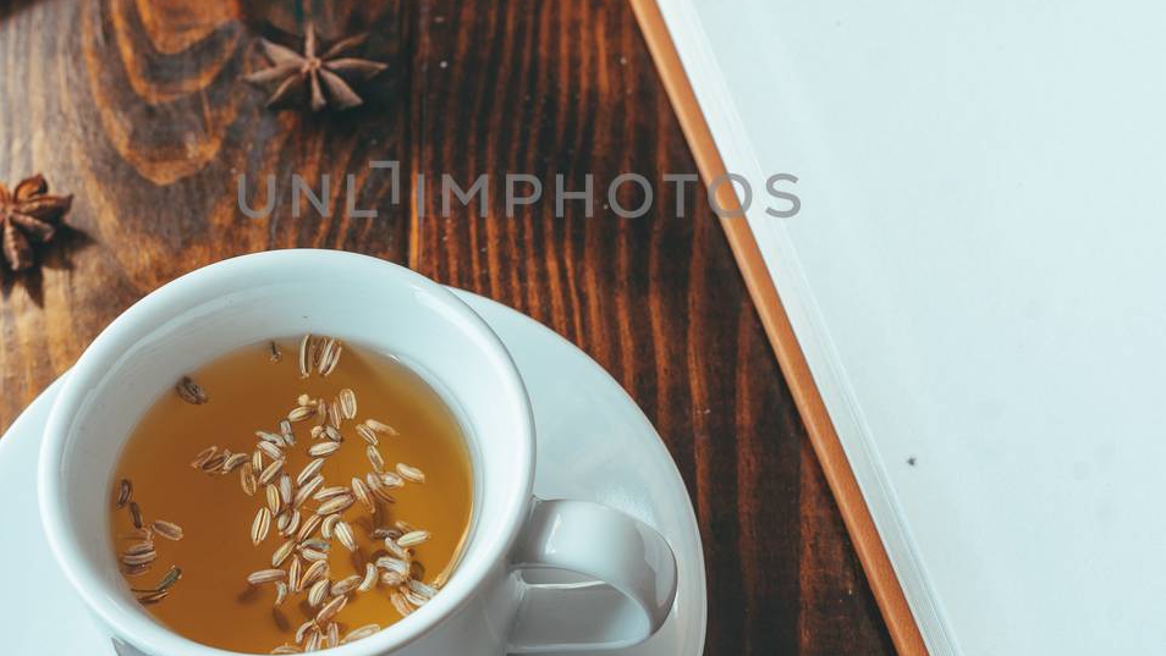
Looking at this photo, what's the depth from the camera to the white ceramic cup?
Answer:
45.7 centimeters.
